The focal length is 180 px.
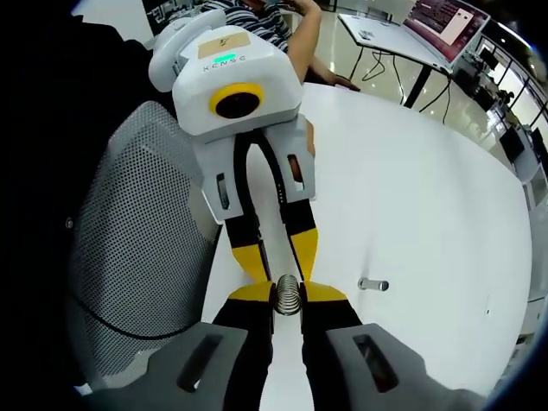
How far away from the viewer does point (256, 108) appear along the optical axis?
0.080 metres

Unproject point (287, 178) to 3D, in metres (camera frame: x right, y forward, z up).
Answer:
(0.010, 0.130, 0.019)

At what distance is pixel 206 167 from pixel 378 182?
0.818ft

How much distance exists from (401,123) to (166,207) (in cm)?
46.0

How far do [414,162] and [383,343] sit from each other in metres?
0.342

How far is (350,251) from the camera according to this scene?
220 millimetres

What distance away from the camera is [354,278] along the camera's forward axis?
0.678 feet

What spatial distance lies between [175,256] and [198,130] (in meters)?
0.173

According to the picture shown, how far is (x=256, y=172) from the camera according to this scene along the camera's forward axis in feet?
0.909

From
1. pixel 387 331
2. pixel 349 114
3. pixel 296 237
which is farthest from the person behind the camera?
pixel 349 114

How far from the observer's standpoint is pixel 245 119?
0.312 feet

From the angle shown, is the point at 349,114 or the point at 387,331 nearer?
the point at 387,331

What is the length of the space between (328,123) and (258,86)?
0.283m

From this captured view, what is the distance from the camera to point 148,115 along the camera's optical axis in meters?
0.137

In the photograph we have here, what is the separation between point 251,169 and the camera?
10.99 inches

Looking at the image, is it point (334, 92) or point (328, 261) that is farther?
point (334, 92)

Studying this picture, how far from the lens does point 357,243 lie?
22.4 centimetres

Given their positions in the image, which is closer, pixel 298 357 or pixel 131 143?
pixel 131 143

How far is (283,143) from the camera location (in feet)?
0.407

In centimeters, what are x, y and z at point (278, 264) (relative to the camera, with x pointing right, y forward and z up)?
(0.6, 22.3, -7.5)

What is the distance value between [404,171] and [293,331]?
30.5 centimetres

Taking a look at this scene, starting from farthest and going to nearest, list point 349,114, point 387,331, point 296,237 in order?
point 349,114 → point 387,331 → point 296,237

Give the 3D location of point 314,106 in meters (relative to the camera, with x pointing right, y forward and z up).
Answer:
(0.080, 0.326, 0.200)
